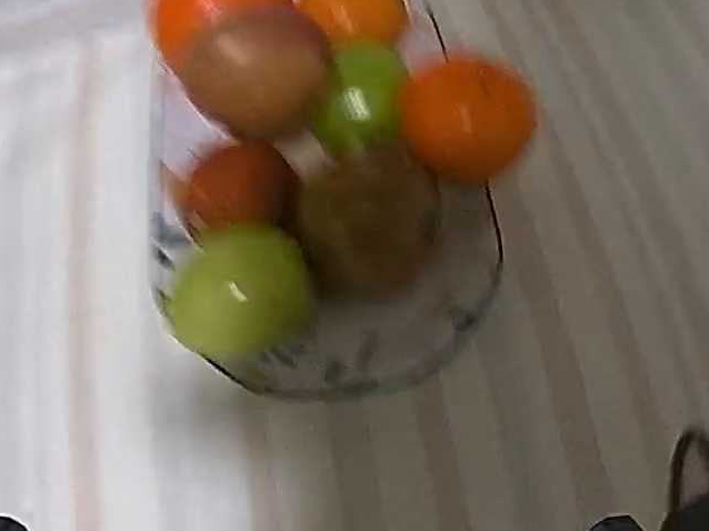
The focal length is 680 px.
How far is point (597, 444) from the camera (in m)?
0.28
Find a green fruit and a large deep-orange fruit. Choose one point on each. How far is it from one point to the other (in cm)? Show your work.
Green fruit: pixel (241, 294), depth ≈ 25.8 cm
Large deep-orange fruit: pixel (463, 109), depth ≈ 26.9 cm
Difference across the image ≈ 12.0 cm
Depth difference = 26.9 − 25.8 = 1.1 cm
Distance = √(difference across the image² + depth difference²) = √(12.0² + 1.1²) = 12.1 cm
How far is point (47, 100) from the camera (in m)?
0.40
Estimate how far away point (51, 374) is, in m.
0.32
